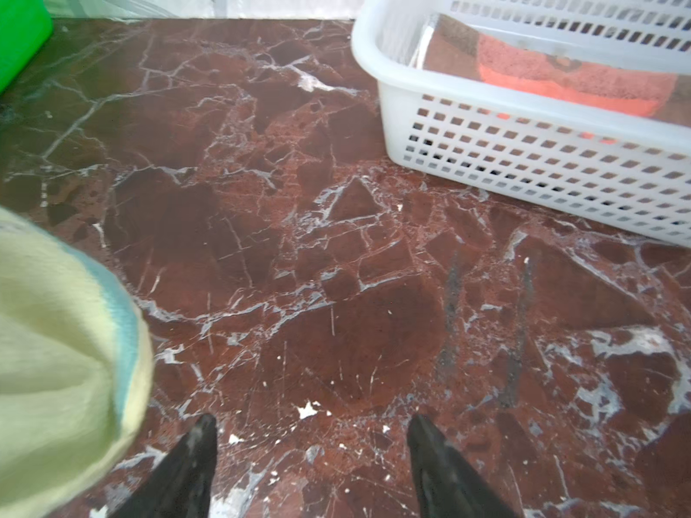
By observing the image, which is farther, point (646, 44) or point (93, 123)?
point (646, 44)

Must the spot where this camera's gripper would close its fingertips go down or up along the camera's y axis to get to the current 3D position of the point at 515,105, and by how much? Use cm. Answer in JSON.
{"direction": "up", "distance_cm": 12.3}

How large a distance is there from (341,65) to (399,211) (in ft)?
0.589

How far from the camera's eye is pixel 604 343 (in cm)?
22.5

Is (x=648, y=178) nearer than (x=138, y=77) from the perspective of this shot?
Yes

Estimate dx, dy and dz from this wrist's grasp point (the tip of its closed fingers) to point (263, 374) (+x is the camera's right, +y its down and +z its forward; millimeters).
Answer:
(-45, 25, 106)

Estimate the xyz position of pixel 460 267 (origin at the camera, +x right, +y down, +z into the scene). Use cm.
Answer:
(8.6, 0.6, 23.9)

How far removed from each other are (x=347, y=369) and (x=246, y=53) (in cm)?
33.4

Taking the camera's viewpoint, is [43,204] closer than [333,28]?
Yes

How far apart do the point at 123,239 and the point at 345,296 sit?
0.636 ft

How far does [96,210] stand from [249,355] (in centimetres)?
19.1

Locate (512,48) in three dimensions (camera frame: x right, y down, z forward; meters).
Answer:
(0.156, -0.187, 0.302)

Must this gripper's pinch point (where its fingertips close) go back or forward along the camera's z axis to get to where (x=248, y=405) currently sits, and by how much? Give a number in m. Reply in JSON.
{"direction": "forward", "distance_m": 0.098}

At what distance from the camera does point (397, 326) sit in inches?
8.61

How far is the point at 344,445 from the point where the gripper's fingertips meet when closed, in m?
0.112

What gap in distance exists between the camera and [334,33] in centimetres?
34.0

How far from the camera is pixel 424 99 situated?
0.602 feet

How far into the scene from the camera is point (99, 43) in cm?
31.9

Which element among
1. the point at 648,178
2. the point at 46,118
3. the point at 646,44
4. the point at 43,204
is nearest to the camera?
the point at 648,178

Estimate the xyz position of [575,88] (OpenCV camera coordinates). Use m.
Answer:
(0.197, -0.139, 0.283)

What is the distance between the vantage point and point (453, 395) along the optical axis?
20.4 cm

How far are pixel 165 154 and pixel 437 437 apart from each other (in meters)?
0.304

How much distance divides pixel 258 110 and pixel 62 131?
8.04 inches

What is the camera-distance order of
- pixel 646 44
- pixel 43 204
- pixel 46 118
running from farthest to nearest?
pixel 646 44, pixel 46 118, pixel 43 204

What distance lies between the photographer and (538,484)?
190 mm

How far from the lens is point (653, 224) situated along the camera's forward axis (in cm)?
23.3

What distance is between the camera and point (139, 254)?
22.5cm
